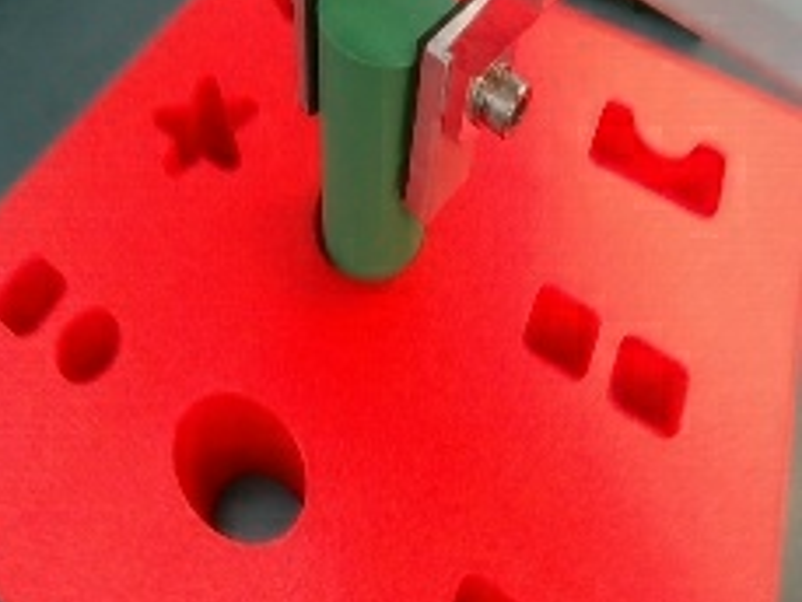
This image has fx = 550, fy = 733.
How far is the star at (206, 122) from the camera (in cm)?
20.2
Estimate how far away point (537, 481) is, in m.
0.136
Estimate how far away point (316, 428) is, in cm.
14.3
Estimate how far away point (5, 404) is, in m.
0.148
